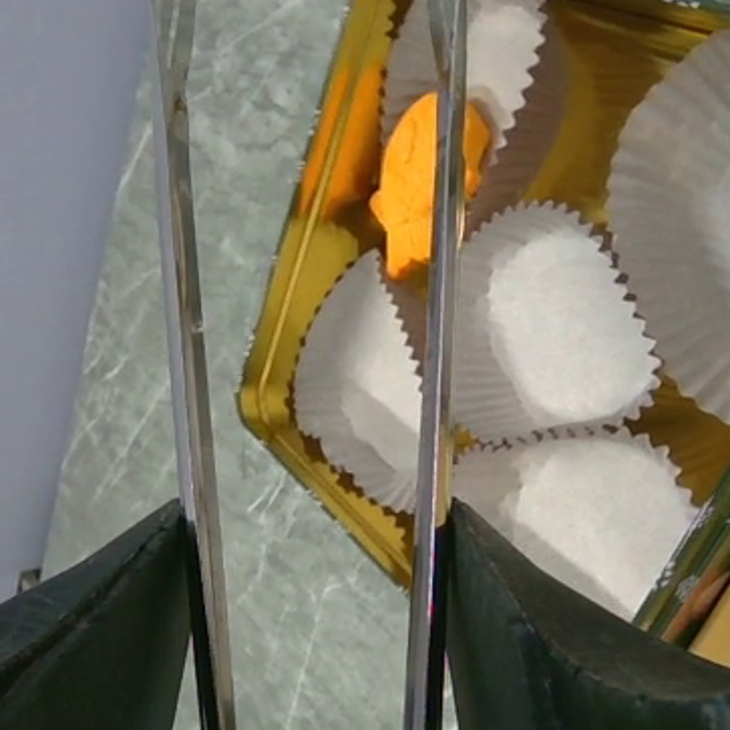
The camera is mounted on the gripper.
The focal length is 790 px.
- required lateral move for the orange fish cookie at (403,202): right
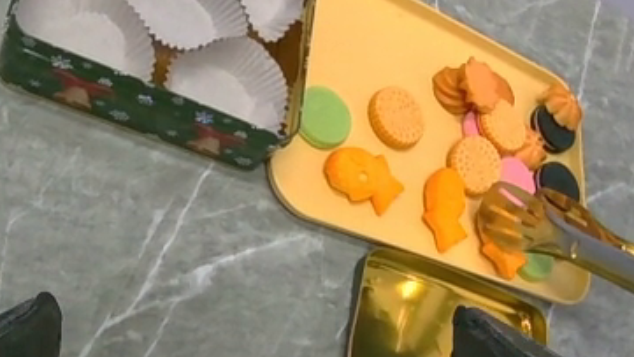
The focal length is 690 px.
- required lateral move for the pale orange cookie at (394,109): right
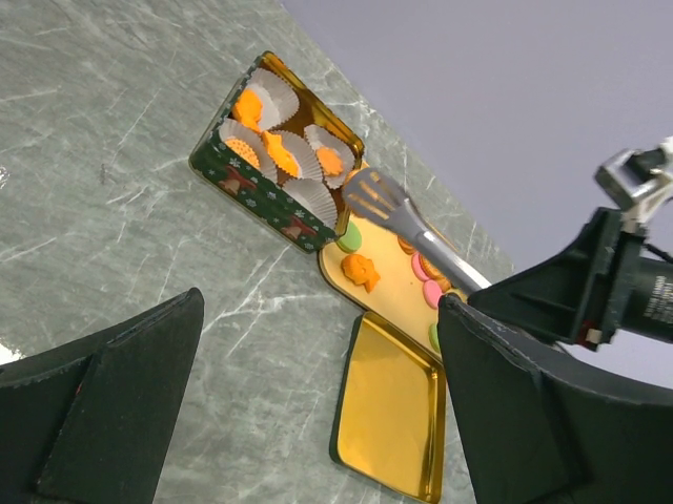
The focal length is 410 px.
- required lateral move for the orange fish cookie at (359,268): right
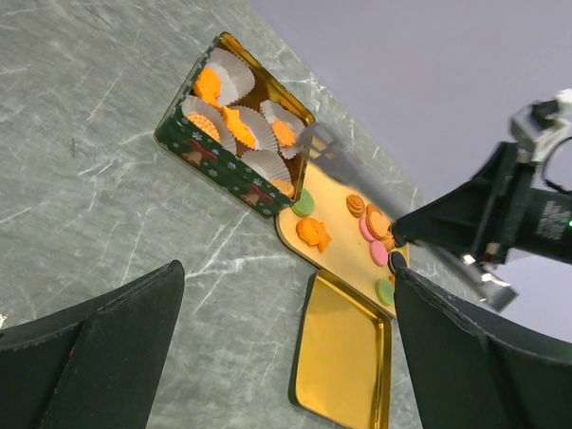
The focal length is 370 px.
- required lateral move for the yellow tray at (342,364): right
